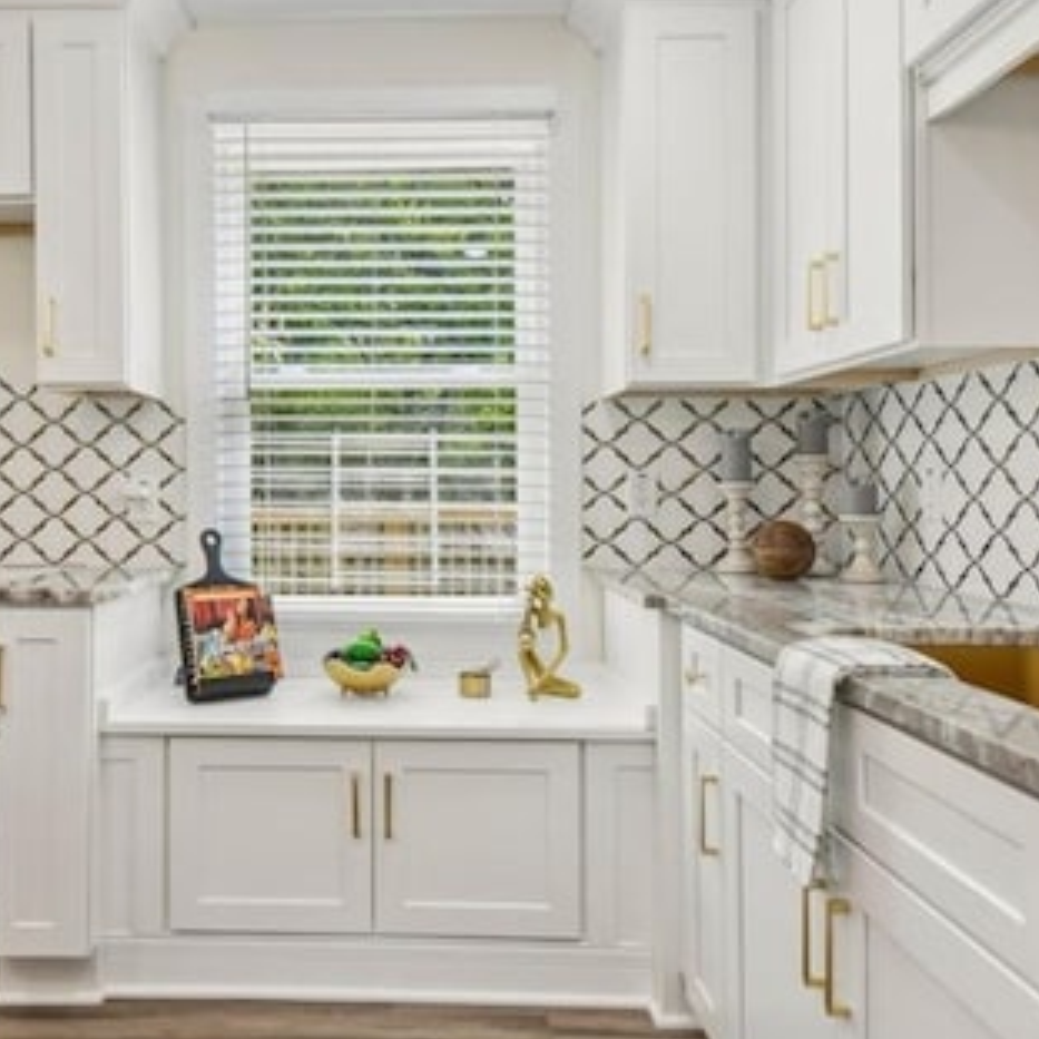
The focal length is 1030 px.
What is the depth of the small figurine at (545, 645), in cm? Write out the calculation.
Endpoints: (532, 576), (559, 699)
Physical size ≈ 32.6 cm
Size in the image = √((559 − 532)² + (699 − 576)²) = 126 px
Distance from the camera = focal length × physical size ÷ size in the image = 1030 × 32.6 ÷ 126 = 266.5 cm
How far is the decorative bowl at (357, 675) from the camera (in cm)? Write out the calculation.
Endpoints: (324, 671), (400, 676)
Physical size ≈ 19.7 cm
Size in the image = √((400 − 324)² + (676 − 671)²) = 76 px
Distance from the camera = focal length × physical size ÷ size in the image = 1030 × 19.7 ÷ 76 = 267.0 cm
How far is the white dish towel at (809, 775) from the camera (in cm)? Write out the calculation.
Endpoints: (931, 657), (790, 875)
Physical size ≈ 35.3 cm
Size in the image = √((931 − 790)² + (875 − 657)²) = 260 px
Distance from the camera = focal length × physical size ÷ size in the image = 1030 × 35.3 ÷ 260 = 139.8 cm
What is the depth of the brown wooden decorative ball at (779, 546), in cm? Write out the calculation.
Endpoints: (749, 549), (817, 549)
Physical size ≈ 17.1 cm
Size in the image = 817 − 749 = 68 px
Distance from the camera = focal length × physical size ÷ size in the image = 1030 × 17.1 ÷ 68 = 259.0 cm
